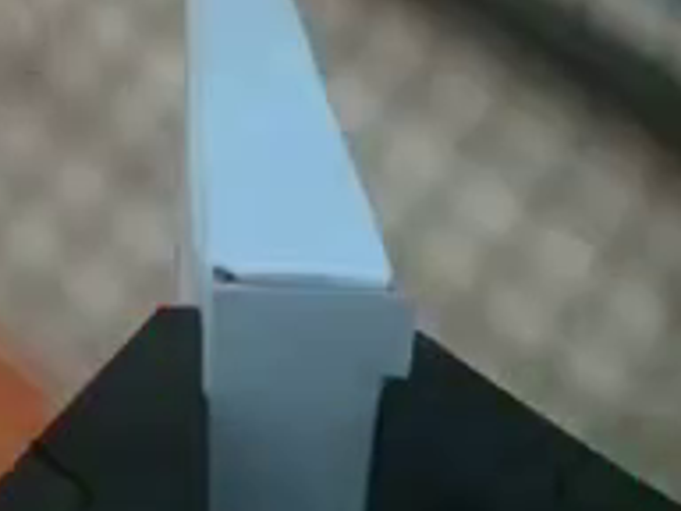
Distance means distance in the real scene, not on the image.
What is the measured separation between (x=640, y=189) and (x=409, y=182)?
0.073m

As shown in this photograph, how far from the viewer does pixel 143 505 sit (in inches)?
2.70

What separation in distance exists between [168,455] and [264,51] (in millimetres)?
73

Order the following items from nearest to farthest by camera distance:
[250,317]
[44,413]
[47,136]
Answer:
[250,317]
[44,413]
[47,136]

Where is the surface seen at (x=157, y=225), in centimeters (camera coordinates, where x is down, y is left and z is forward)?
(-1.0, 6.1, 38.1)

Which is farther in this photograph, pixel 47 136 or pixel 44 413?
pixel 47 136

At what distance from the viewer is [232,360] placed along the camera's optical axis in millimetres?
84

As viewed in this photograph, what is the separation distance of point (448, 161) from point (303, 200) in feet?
0.970

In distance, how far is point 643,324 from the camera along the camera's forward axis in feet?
1.252

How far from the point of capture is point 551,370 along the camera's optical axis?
378 millimetres

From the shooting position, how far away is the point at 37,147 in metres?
0.384

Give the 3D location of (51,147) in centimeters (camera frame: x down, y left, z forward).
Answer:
(-3.7, 9.9, 38.4)

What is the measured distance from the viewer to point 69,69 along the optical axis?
1.280 ft

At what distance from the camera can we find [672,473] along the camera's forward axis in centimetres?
37.4

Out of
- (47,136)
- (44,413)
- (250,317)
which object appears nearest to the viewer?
(250,317)

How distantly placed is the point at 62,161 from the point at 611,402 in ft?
0.631

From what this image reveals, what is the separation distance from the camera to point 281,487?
3.48 inches

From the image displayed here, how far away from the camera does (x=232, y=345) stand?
8.4 cm

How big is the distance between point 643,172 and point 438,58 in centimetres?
7.5

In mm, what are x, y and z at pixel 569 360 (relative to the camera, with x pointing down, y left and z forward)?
(32, -69, 379)

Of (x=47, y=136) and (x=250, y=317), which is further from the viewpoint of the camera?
(x=47, y=136)
